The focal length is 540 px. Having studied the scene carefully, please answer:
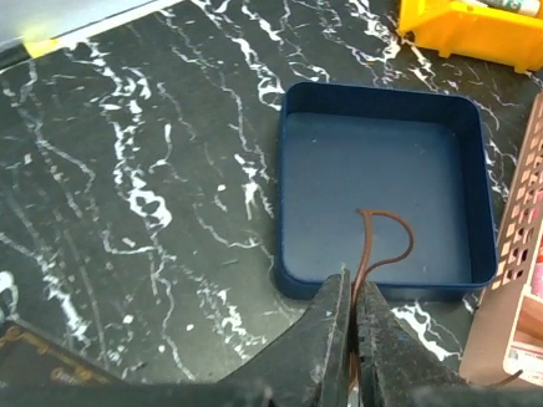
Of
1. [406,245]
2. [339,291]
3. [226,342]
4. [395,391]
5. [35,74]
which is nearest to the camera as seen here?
[395,391]

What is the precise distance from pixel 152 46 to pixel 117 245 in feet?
0.659

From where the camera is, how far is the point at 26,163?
497mm

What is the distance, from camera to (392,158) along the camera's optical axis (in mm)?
519

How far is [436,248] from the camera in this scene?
0.488 meters

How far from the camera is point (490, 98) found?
0.556 metres

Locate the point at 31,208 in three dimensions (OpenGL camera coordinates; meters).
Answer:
(-0.196, -0.005, -0.483)

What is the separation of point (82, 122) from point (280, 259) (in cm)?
22.6

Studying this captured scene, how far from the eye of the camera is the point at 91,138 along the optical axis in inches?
20.06

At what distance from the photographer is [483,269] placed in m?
0.450

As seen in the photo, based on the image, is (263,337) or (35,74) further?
(35,74)

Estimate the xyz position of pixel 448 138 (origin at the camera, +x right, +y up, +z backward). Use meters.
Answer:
(0.180, 0.066, -0.529)

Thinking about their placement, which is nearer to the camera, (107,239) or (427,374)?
(427,374)

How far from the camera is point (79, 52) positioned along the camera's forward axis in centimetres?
54.0

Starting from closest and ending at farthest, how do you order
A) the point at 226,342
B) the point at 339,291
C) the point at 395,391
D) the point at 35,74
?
the point at 395,391 → the point at 339,291 → the point at 226,342 → the point at 35,74

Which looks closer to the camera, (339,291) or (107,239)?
(339,291)

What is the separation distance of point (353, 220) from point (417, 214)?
6.4 centimetres

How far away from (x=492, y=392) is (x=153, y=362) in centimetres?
44.1

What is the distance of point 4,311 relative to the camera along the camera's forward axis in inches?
17.80

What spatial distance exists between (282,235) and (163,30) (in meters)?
0.243

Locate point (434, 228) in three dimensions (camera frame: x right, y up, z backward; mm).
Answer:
(154, -24, -495)

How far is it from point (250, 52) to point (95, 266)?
25.3cm

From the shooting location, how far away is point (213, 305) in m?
0.462
